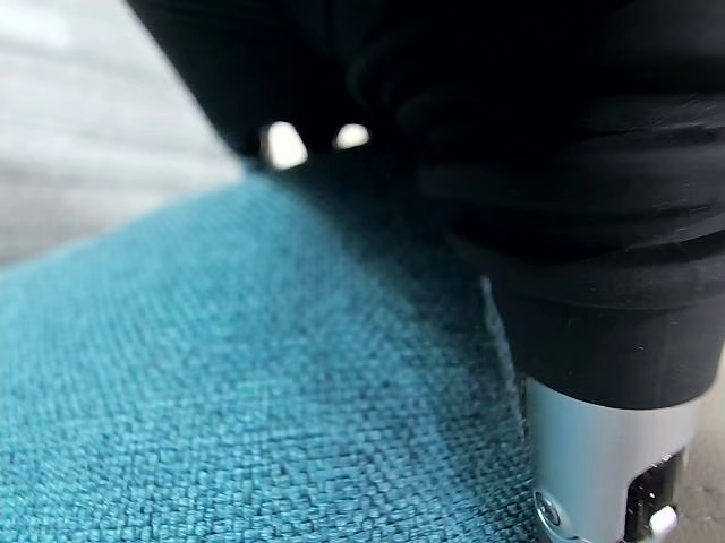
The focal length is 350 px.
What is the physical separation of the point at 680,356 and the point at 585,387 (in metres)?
0.019

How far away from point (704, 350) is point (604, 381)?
0.020 m

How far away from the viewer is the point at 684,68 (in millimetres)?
51

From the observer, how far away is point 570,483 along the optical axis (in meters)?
0.091

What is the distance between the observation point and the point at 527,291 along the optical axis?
0.263 feet

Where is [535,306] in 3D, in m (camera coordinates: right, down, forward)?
(0.038, 0.003, 0.082)

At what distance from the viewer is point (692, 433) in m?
0.084

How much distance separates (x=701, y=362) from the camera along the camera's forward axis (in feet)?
0.247

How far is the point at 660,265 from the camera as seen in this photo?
65 mm

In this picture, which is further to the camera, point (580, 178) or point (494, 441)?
point (494, 441)

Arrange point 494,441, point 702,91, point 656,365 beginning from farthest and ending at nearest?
point 494,441, point 656,365, point 702,91

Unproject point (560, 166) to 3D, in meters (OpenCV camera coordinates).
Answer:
(0.034, -0.022, 0.064)

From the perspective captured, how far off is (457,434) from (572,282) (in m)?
0.058

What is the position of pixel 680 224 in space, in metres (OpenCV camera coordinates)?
(0.056, -0.012, 0.064)

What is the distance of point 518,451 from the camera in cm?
10.8

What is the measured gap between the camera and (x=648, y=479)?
0.084m

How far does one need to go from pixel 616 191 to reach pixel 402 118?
48mm

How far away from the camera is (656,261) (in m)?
0.065

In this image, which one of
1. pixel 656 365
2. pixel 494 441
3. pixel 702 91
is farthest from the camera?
pixel 494 441

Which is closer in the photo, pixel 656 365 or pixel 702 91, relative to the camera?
pixel 702 91

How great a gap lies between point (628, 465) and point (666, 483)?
1.2 cm
